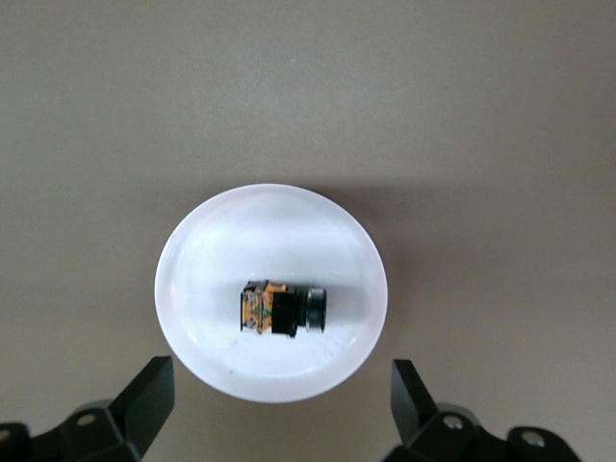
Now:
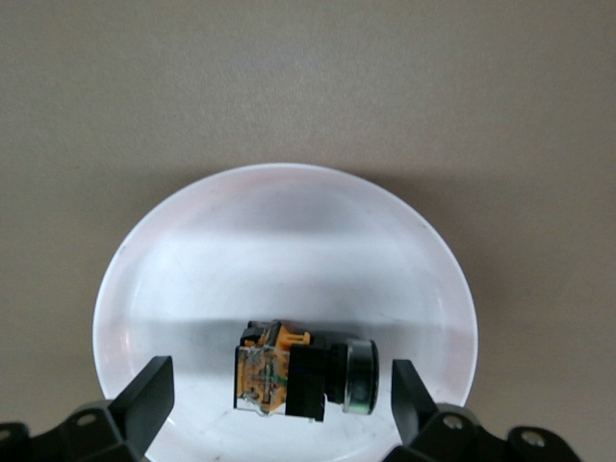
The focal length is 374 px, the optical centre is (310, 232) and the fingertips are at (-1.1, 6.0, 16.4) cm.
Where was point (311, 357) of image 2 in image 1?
[286, 299]
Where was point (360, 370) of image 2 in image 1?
[315, 305]
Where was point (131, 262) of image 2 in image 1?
[175, 245]
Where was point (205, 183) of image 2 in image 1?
[219, 197]
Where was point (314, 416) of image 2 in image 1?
[288, 332]
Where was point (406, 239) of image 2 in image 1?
[344, 228]
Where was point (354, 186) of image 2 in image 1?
[310, 196]
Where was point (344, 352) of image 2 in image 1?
[305, 296]
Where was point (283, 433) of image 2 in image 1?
[271, 354]
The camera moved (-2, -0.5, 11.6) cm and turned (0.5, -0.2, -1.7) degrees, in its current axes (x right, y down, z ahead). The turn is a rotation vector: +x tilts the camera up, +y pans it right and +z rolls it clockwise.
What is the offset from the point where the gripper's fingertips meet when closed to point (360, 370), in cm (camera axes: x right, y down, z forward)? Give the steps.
Match in image 1: (315, 305)
Lens distortion: small
Without the rotation = (315, 305) rotated by (-0.5, 0.2, 1.7) degrees = (314, 309)
Shift in y = 309 - 370 = -61 px
Pixels from centre = 309 - 232 = 77 px
Depth = (focal length * move down - pixels from centre * move ahead) / shift = (374 * (-0.5) - 77 * 11.6) / (-61) = (-187 - 893.2) / (-61) = -1080.2 / (-61) = 17.7 cm
Right of the camera = (x - centre x) * depth / focal length = (360 - 310) * 17.7 / 374 = 2.4 cm
Down from the camera = (y - centre y) * depth / focal length = (370 - 232) * 17.7 / 374 = 6.5 cm
From the fingertips = (right, down, depth) - fingertips = (2.4, 6.5, 17.7) - (-1.1, 6.0, 16.4) = (3.5, 0.5, 1.3) cm
Is that point where the fingertips would close? maybe
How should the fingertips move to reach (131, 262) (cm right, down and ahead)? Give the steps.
Match in image 1: (175, 245)
Lens distortion: small
Without the rotation = (175, 245) rotated by (-0.5, 0.2, 1.7) degrees = (176, 244)
Shift in x = 176 - 131 = 45 px
Pixels from centre = 176 - 310 = -134 px
Depth = (focal length * move right - pixels from centre * move ahead) / shift = (374 * (-2) - (-134) * 11.6) / 45 = (-748 - (-1554.4)) / 45 = 806.4 / 45 = 17.9 cm
Right of the camera = (x - centre x) * depth / focal length = (131 - 310) * 17.9 / 374 = -8.6 cm
Down from the camera = (y - centre y) * depth / focal length = (262 - 232) * 17.9 / 374 = 1.4 cm
From the fingertips = (right, down, depth) - fingertips = (-8.6, 1.4, 17.9) - (-1.1, 6.0, 16.4) = (-7.5, -4.6, 1.5) cm
Is that point where the fingertips would close? no
